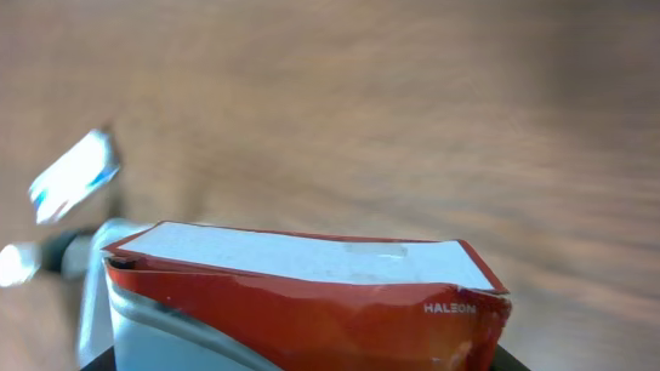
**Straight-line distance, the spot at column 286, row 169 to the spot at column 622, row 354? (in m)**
around 0.274 m

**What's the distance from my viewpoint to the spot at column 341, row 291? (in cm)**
around 6.3 cm

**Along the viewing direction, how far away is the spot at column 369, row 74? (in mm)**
around 323 mm

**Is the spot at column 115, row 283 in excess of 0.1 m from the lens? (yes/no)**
no

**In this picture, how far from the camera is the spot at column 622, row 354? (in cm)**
around 25.5 cm

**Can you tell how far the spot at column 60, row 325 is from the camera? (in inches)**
around 19.3 in

